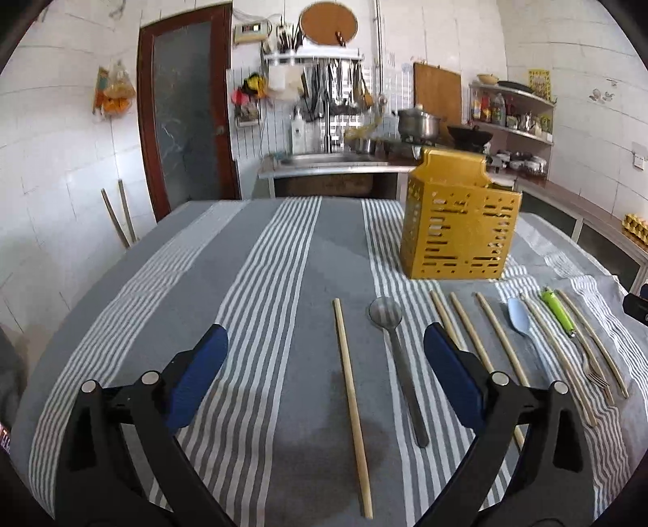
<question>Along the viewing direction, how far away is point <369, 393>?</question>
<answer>0.180m</answer>
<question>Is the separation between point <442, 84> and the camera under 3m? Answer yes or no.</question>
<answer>yes</answer>
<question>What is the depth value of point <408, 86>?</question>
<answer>1.336m</answer>
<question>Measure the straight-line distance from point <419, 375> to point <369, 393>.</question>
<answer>0.048m</answer>
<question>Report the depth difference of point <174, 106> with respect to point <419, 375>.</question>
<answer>0.955m</answer>
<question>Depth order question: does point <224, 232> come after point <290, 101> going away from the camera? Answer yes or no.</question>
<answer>no</answer>
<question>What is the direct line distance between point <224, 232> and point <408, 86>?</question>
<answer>1.631m</answer>
